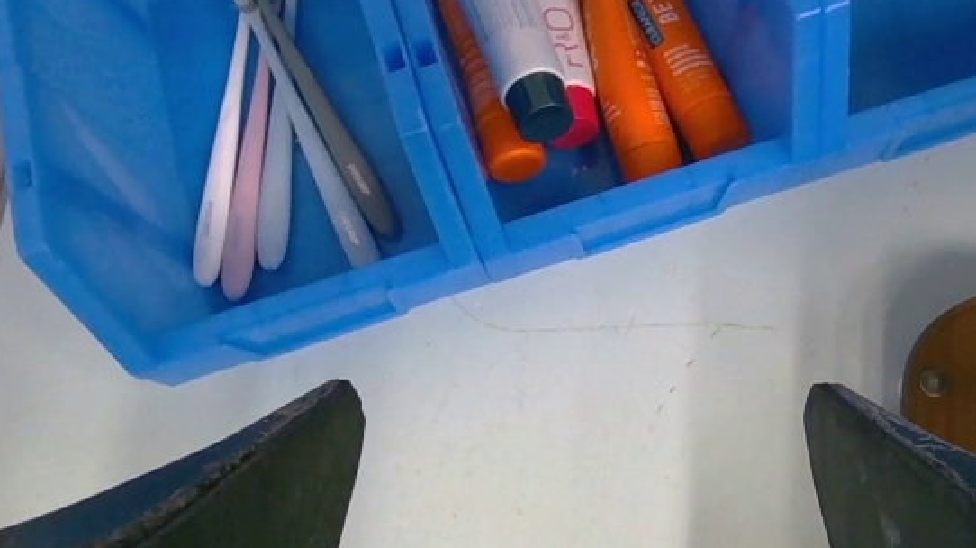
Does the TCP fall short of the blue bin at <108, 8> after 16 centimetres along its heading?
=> Yes.
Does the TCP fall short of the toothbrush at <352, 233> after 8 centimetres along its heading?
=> Yes.
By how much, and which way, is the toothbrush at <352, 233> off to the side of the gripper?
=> Around 11.2 centimetres left.
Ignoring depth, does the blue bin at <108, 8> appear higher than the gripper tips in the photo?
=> Yes.
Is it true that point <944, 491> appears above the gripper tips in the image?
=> No.
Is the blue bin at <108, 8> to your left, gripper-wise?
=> Yes.
